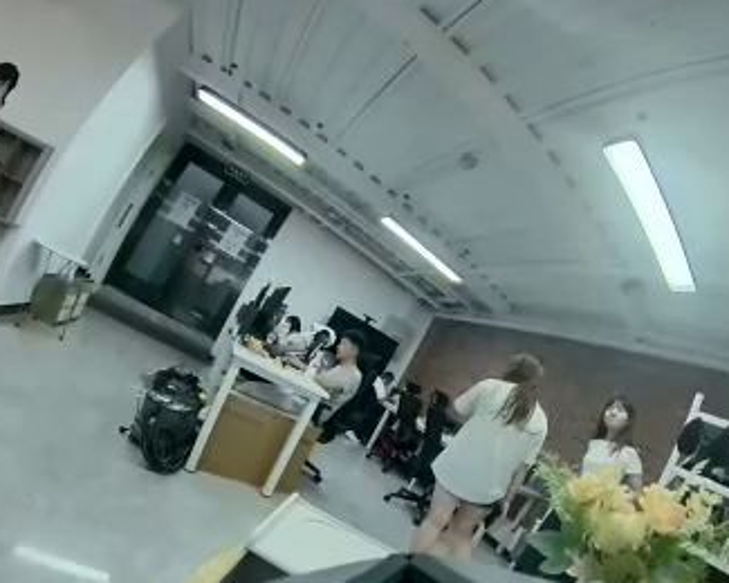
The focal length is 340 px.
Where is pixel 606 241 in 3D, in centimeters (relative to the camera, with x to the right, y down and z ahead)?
(197.3, -52.3, 248.6)

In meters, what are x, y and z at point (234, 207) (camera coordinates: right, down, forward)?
(-1.702, -1.151, 4.517)

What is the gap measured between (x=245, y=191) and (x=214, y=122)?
3.171 ft

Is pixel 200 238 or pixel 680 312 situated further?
pixel 200 238

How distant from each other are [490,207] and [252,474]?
298.9 cm

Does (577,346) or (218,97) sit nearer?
(218,97)

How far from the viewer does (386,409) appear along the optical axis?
4499 millimetres

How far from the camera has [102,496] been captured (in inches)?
41.92

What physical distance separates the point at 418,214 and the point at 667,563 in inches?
160.14

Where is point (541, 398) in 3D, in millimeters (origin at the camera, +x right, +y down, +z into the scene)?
(2023, 1137, 3391)

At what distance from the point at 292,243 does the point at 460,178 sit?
246.9cm

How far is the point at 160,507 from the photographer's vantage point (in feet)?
3.957

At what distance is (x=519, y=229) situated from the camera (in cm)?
315.1

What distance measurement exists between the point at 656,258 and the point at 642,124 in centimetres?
124.5

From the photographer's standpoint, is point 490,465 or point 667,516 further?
point 490,465

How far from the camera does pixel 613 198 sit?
82.95 inches

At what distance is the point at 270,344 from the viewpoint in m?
2.763

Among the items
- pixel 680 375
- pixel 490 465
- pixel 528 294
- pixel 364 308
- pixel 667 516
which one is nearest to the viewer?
pixel 667 516

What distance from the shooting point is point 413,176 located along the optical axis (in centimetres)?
341.3

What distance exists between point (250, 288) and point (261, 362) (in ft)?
9.123

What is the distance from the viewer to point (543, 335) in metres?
3.908

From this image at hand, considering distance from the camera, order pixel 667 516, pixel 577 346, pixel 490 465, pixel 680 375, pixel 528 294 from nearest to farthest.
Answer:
pixel 667 516, pixel 490 465, pixel 680 375, pixel 577 346, pixel 528 294

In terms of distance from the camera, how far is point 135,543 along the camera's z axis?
0.918m
